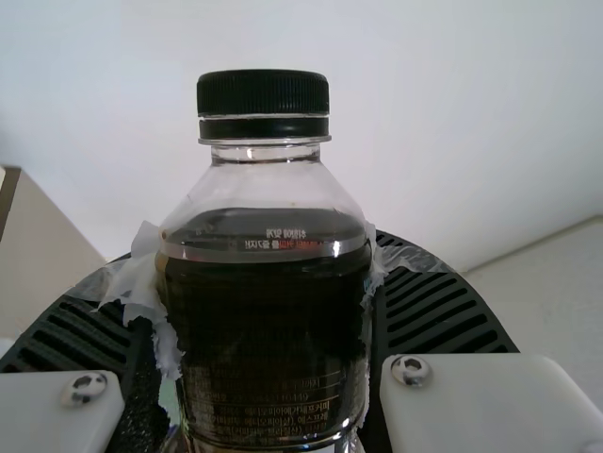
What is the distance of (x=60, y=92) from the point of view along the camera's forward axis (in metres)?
0.412

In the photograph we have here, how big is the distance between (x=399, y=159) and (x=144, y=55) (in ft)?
1.288

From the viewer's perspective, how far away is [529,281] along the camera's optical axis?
34.41 inches

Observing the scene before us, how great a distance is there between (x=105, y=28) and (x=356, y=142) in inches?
13.56

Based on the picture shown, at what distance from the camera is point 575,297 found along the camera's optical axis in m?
0.807

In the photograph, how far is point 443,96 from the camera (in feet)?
1.706

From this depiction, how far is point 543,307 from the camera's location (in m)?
0.835

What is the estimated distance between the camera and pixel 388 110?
522mm

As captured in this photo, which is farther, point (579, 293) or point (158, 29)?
point (579, 293)

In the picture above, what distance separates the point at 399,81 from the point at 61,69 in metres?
0.404

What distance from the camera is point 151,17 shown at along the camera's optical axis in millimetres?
374

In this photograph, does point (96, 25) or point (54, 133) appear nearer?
point (96, 25)

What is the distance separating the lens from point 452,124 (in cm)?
56.1

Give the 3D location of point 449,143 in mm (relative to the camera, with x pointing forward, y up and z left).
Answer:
(590, 123, -239)

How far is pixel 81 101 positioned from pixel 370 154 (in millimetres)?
396

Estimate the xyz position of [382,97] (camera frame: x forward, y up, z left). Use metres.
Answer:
(0.504, 0.168, -0.110)

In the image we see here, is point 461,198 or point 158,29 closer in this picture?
point 158,29

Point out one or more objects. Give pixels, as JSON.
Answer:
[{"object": "black screw cap", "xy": [264, 103]}]
